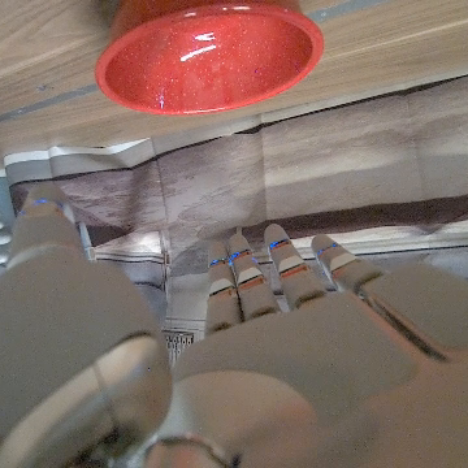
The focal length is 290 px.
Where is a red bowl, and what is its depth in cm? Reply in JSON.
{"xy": [203, 59], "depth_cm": 25.0}
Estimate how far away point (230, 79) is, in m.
0.261
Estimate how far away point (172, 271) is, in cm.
62.7
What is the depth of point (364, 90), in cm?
46.4
